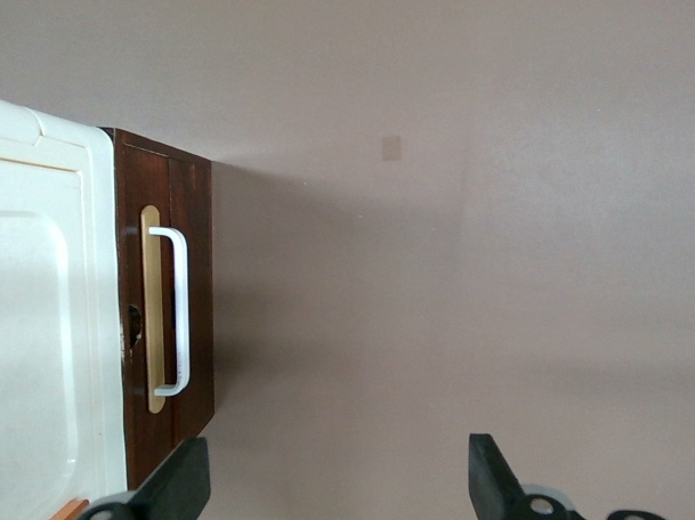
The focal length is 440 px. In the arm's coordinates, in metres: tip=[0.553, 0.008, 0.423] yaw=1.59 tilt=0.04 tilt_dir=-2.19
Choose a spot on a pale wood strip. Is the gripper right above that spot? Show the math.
Pale wood strip: pixel (151, 309)
Spot straight below the gripper: (368, 275)
Error right in the image ≈ -0.206 m
Error up in the image ≈ -0.012 m
Image right, in the arm's axes = (cos(yaw), sin(yaw)) = (cos(1.59), sin(1.59)) = (-0.019, 1.000)
Image up, in the arm's axes = (-sin(yaw), cos(yaw)) = (-1.000, -0.019)
Move = error right × image right + error up × image up = -0.206 × (-0.019, 1.000) + (-0.012) × (-1.000, -0.019) = (0.016, -0.206) m
Target = tip + move = (0.553, 0.008) + (0.016, -0.206) = (0.569, -0.198) m
Length of the move = √(0.016² + (-0.206)²) = 0.207 m
Lined up (within 0.02 m)? 0.207 ≥ 0.02, so no
